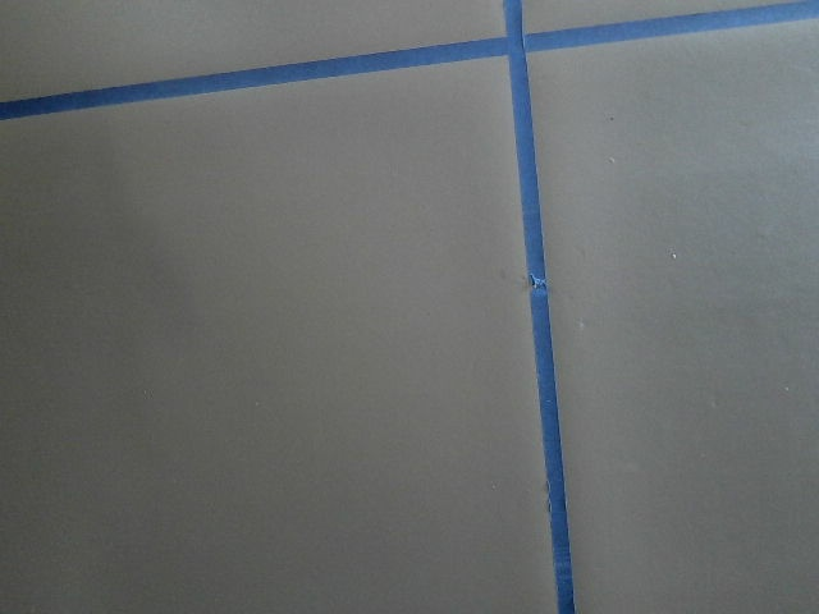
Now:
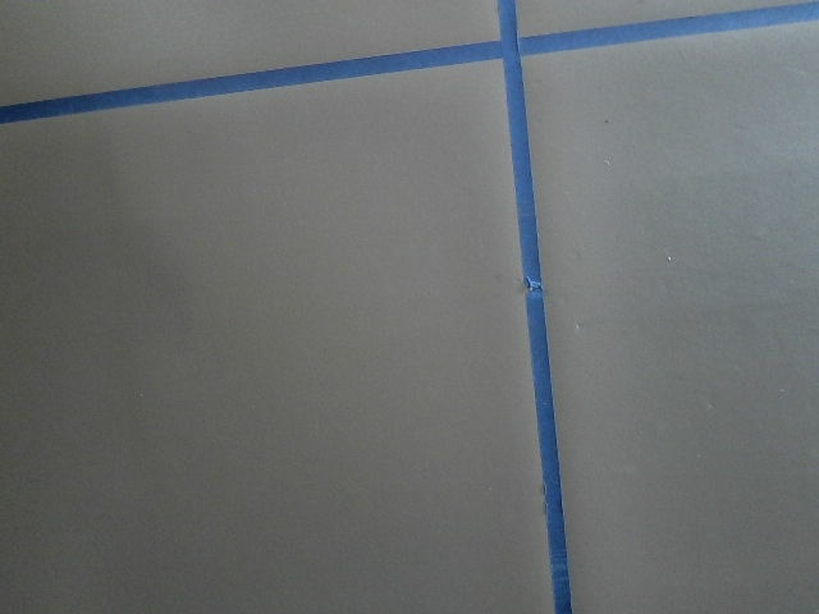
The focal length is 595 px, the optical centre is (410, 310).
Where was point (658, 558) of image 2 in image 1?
[661, 556]
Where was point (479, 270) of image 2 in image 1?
[483, 267]
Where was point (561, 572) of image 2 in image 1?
[564, 570]
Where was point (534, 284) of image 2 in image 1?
[538, 281]
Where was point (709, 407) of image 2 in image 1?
[713, 405]
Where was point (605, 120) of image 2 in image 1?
[610, 118]
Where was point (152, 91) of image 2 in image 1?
[157, 87]
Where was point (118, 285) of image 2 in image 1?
[122, 282]
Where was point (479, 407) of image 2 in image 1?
[482, 404]
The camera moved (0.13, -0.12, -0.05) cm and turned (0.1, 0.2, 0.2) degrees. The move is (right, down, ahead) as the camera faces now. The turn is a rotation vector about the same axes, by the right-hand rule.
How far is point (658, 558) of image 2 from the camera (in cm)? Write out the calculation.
In image 1: (661, 556)
Lens distortion: small
With the camera's turn undone = (661, 556) rotated by (-0.1, -0.2, -0.2) degrees = (660, 556)
Shift in x = 660 - 658 = 2 px, too small to triangulate
Estimated depth: about 35.2 cm
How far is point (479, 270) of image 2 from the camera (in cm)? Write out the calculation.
In image 1: (483, 267)
Lens distortion: small
With the camera's turn undone = (483, 267) rotated by (-0.1, -0.2, -0.2) degrees = (481, 268)
Shift in x = 481 - 479 = 2 px, too small to triangulate
Estimated depth: about 34.4 cm
